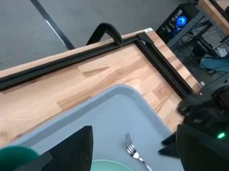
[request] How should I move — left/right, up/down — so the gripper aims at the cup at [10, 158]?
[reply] 160 millimetres left and 119 millimetres down in the gripper frame.
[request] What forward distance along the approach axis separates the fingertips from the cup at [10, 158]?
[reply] That'd be 136 millimetres.
